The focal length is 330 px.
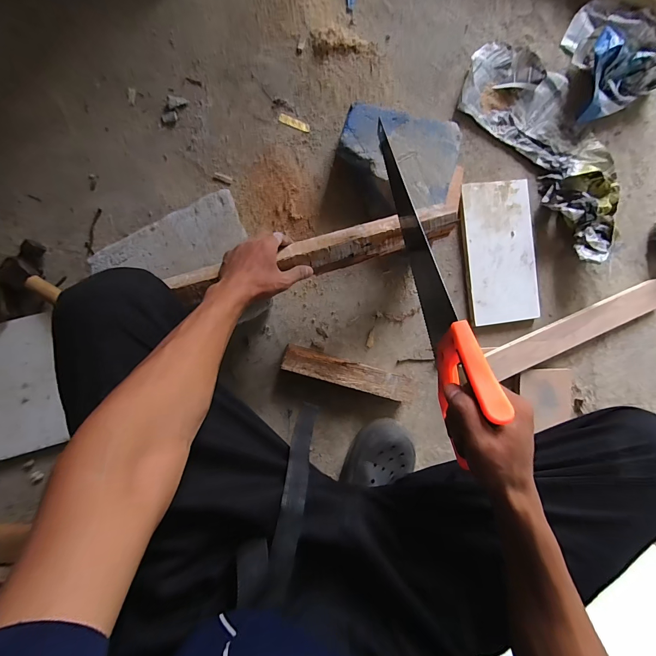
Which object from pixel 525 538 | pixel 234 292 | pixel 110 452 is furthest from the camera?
pixel 234 292

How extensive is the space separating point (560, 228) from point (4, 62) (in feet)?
3.398

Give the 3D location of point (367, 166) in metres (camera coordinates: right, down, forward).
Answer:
(0.067, -0.271, 0.553)

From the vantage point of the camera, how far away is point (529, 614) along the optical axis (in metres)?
0.295

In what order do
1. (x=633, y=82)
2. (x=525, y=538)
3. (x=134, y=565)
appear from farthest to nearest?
(x=633, y=82)
(x=525, y=538)
(x=134, y=565)

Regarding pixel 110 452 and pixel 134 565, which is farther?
pixel 110 452

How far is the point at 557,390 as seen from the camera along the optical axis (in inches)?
25.55

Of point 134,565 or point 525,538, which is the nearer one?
point 134,565

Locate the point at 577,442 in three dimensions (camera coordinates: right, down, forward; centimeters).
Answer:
(28.0, 12.8, 36.9)

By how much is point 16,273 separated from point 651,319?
1.209m

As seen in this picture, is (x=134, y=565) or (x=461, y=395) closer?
(x=134, y=565)

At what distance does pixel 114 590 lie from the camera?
178 mm

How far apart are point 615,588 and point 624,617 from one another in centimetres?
4.6

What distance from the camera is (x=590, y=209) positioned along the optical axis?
1.976 ft

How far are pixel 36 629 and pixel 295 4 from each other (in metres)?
0.852

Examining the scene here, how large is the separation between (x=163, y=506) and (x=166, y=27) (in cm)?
75.8

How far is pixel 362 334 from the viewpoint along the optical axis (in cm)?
62.8

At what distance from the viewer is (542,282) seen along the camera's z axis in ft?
2.208

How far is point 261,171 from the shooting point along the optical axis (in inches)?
23.53

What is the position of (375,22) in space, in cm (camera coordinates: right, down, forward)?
(8.8, -57.0, 61.2)

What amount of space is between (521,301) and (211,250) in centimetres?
58.3

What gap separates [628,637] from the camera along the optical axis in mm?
642

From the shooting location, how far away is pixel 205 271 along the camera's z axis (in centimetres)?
49.2
